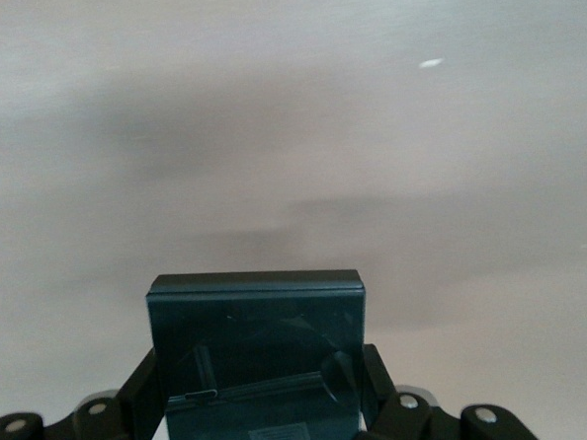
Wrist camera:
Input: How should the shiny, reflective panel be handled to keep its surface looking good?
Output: Gently, avoiding scratches and smudges.
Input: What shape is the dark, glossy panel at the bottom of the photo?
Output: It is roughly rectangular.
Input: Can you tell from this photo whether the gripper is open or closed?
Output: No, the photo doesn't clearly show any fingertips meeting or spread apart.
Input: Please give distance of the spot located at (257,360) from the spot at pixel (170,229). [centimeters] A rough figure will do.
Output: 10 centimeters
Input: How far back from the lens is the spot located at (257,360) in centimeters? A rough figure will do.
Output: 13 centimeters
